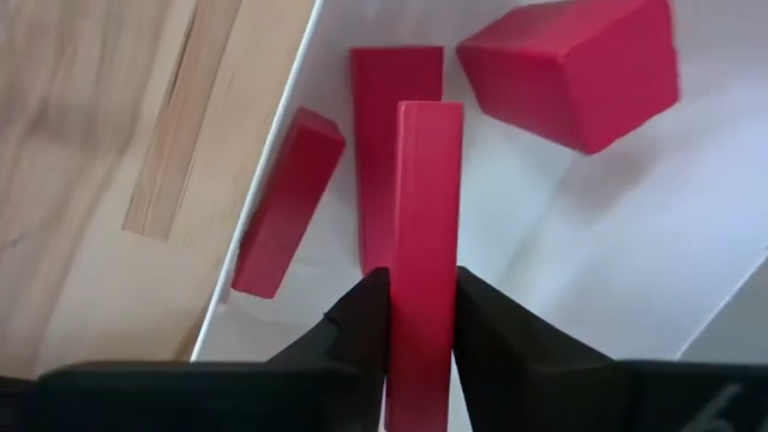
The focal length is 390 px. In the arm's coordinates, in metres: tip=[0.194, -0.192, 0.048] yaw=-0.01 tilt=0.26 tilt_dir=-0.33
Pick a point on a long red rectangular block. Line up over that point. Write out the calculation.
Long red rectangular block: at (426, 228)
Where the gripper would land: (381, 217)
Error right in the picture ≈ -0.006 m, after correcting for the viewing angle (in raw pixels, the point is right of the landing spot)
Error up in the picture ≈ 0.027 m, after correcting for the viewing angle (in raw pixels, the point is below the landing spot)
Picture right, in the arm's axes = (cos(yaw), sin(yaw)) = (cos(-0.01), sin(-0.01)) = (1.000, -0.010)
Picture up, in the arm's axes = (-sin(yaw), cos(yaw)) = (0.010, 1.000)
Move = error right × picture right + error up × picture up = -0.006 × (1.000, -0.010) + 0.027 × (0.010, 1.000) = (-0.006, 0.027) m
Target = tip + move = (0.194, -0.192) + (-0.006, 0.027) = (0.188, -0.165) m
Length of the move = √((-0.006)² + 0.027²) = 0.028 m
Lined up to begin with (within 0.02 m)? 0.028 ≥ 0.02, so no
